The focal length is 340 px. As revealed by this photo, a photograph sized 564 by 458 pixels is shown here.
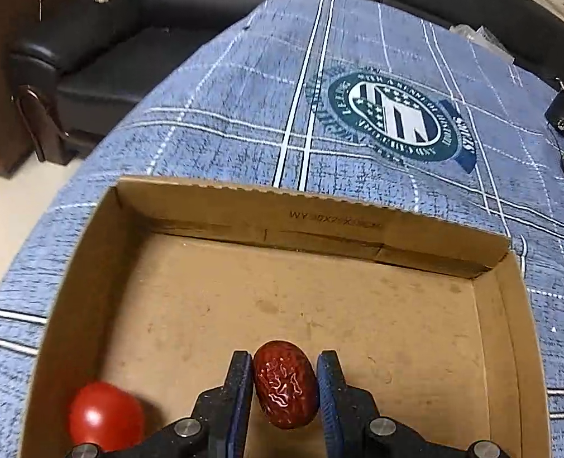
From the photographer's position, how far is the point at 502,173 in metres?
0.253

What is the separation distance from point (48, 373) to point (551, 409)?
261 millimetres

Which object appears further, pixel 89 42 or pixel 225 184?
pixel 89 42

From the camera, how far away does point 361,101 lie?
0.882 feet

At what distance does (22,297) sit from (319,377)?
14.6 centimetres

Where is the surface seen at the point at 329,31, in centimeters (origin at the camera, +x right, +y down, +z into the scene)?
(5.4, -23.2, 35.0)

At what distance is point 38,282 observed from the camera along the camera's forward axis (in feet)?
0.456

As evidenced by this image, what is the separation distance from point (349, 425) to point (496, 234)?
128 millimetres

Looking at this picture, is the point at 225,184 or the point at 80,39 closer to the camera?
the point at 225,184

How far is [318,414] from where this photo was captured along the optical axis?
0.410 feet

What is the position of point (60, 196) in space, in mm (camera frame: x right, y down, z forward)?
(-132, -23, 175)

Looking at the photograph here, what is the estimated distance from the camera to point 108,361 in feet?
0.415

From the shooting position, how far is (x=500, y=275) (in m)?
0.159

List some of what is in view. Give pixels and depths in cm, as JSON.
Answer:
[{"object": "blue plaid cloth", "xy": [398, 80], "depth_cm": 30.8}, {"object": "wrinkled red date", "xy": [285, 385], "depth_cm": 11.1}, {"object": "red tomato", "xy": [105, 415], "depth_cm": 9.3}, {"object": "open cardboard box", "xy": [315, 219], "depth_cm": 15.5}]

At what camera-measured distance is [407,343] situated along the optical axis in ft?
0.497

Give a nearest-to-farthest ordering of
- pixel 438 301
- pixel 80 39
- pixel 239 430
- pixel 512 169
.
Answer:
pixel 239 430, pixel 438 301, pixel 512 169, pixel 80 39

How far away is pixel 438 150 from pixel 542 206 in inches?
4.39

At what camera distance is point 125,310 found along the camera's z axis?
0.141 m
